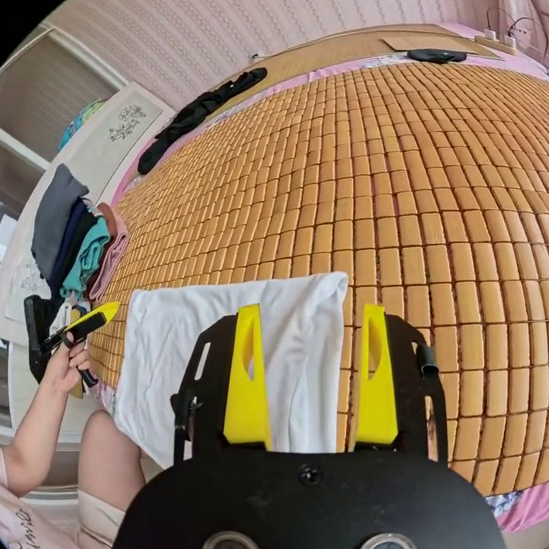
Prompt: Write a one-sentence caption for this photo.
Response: A person holding a yellow-tipped gripper beside a bed with a white cloth laid out on a tiled mat.

Prompt: Judging from the image, how far is pixel (485, 260) from the mat at (442, 197)? [mm] Reply in plain English.
Response: 84 mm

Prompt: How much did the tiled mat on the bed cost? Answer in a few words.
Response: Can't tell from the photo.

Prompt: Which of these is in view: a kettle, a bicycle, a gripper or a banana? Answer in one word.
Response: Gripper

Prompt: Say the depth of the mat at (442, 197). [mm] Reply in plain English.
Response: About 180 mm from the camera.

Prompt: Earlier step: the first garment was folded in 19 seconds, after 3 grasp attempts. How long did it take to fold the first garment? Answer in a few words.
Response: 19 seconds

